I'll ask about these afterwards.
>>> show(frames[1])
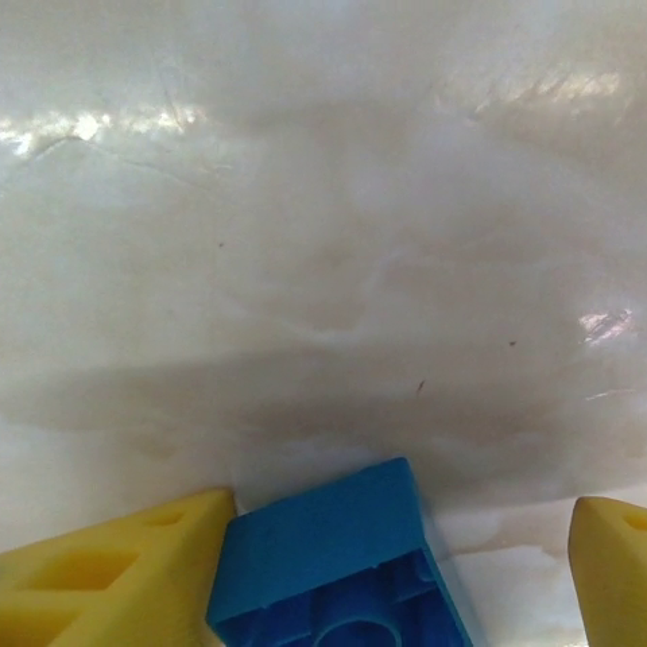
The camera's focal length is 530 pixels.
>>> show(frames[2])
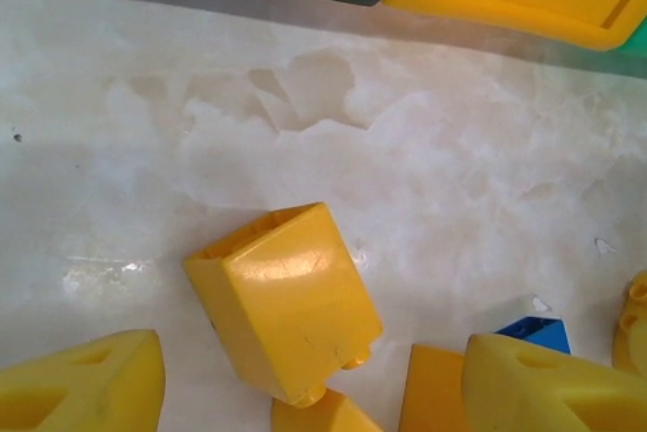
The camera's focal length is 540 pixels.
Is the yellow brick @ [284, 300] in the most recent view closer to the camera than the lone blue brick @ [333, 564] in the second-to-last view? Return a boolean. false
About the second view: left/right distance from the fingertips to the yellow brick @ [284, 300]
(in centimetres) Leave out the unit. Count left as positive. 0.7
